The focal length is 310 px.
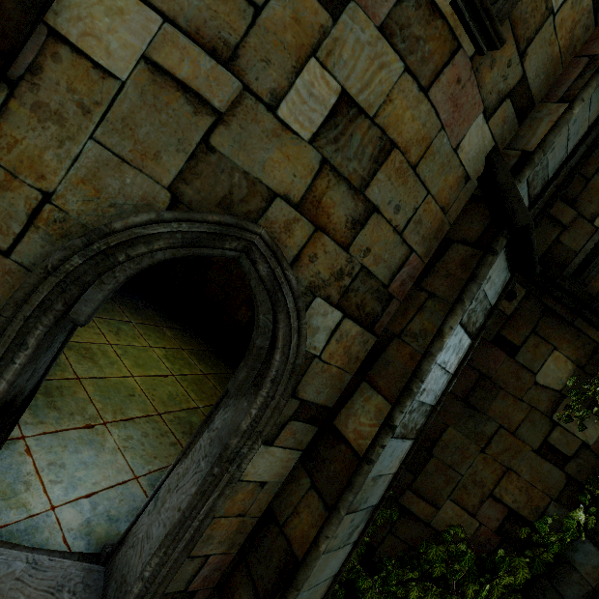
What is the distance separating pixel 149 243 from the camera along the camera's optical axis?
199cm

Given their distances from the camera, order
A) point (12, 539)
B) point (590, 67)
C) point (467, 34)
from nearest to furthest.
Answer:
point (467, 34) → point (590, 67) → point (12, 539)

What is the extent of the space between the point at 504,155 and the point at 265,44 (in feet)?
7.89

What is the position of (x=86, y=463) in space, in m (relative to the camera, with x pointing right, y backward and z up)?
(-3.01, -4.34, -2.31)

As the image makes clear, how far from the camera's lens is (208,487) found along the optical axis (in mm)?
2602

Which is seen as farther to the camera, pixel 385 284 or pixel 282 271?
pixel 385 284

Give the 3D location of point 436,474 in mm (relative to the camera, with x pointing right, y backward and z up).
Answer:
(1938, -4389, -2483)

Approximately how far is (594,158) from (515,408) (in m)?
3.60

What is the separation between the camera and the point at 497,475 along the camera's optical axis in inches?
173

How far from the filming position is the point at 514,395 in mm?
4399

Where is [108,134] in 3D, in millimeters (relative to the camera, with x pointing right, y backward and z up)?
(-1181, -1907, 1021)

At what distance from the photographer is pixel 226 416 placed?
2838mm

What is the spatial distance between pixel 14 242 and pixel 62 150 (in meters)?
0.64

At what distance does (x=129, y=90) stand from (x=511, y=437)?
5.76 metres

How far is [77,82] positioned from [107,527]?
15.4ft

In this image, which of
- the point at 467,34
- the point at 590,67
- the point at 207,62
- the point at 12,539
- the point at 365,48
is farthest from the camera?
the point at 12,539

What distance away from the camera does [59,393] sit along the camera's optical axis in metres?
5.07

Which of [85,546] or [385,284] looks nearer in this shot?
[385,284]

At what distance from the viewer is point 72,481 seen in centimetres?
401

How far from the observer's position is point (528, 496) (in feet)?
14.5

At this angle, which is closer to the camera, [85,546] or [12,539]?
[12,539]

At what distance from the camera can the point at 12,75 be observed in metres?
1.82

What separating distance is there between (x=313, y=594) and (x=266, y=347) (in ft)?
8.14
